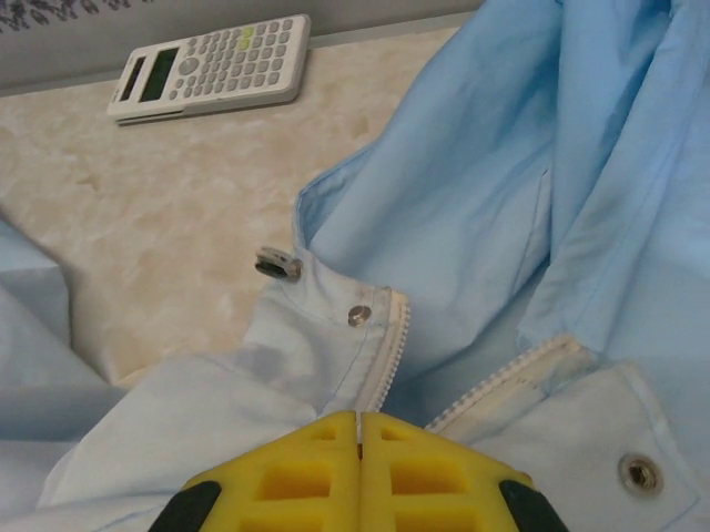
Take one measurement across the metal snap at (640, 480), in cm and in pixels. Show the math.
Physical span ≈ 1.2 cm
Opposite edges: (640, 454), (640, 495)
Span in pixels = 495 − 454 = 41 px
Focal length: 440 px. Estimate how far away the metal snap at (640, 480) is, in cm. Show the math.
Depth = focal length × physical span ÷ span in pixels = 440 × 1.2 ÷ 41 = 12.9 cm
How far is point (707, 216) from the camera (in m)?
0.17
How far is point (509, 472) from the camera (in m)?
0.07
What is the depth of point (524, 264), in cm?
19.8
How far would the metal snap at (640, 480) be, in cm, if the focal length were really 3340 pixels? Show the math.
Depth = focal length × physical span ÷ span in pixels = 3340 × 1.2 ÷ 41 = 97.8 cm
